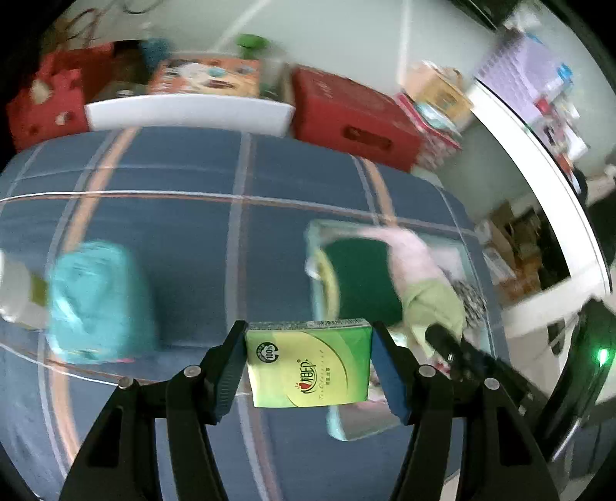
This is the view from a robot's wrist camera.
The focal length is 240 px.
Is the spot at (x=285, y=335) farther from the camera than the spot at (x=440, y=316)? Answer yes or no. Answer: No
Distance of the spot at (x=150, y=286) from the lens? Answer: 19.1 cm
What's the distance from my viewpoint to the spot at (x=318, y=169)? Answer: 34.8 cm
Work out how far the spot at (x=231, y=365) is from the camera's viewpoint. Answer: 8.5 cm
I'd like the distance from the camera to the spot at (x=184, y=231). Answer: 23.1 cm
